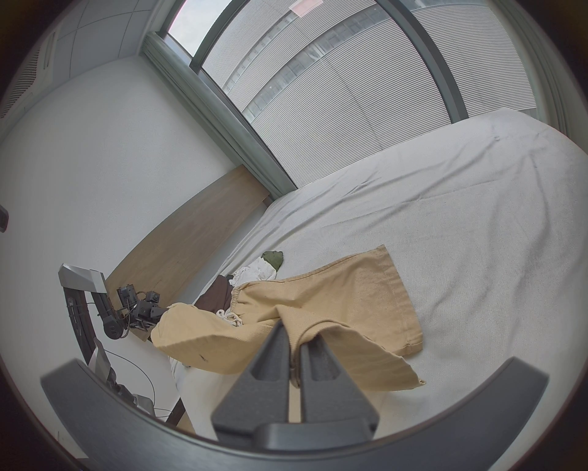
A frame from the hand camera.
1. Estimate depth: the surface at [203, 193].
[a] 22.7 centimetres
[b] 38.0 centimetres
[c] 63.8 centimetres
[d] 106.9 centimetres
[d] 106.9 centimetres
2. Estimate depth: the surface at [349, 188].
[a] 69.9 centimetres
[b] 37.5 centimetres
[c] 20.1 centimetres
[a] 69.9 centimetres
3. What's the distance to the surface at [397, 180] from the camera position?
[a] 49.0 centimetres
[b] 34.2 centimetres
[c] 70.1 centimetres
[a] 49.0 centimetres
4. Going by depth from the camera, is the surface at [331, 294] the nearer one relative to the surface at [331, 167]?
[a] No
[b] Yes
[b] Yes
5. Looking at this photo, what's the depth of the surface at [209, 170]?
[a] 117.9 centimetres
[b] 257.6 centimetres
[a] 117.9 centimetres
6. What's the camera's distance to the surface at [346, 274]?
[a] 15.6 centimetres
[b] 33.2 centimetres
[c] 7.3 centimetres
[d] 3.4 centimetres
[b] 33.2 centimetres
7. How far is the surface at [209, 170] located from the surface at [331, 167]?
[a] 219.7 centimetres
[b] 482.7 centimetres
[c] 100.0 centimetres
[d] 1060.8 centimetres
[c] 100.0 centimetres
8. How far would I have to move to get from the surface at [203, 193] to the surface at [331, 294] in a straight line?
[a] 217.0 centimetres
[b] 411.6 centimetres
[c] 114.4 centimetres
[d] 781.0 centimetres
[c] 114.4 centimetres
